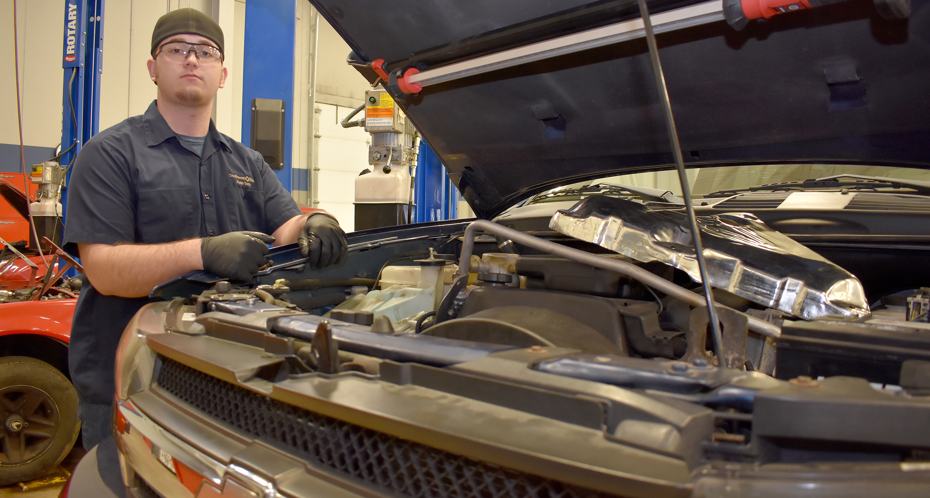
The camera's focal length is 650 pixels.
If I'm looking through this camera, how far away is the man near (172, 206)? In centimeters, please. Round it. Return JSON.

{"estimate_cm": 149}

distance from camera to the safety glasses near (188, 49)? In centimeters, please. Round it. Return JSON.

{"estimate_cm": 151}

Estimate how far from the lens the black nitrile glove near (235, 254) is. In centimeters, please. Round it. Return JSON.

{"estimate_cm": 127}

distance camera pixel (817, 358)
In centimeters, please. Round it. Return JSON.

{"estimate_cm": 75}

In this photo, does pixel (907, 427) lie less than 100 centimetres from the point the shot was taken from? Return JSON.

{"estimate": true}

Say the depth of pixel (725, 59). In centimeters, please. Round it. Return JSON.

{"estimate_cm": 112}

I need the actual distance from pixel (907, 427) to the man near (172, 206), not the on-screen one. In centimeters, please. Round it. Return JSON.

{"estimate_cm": 143}

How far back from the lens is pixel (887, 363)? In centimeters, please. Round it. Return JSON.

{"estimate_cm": 71}

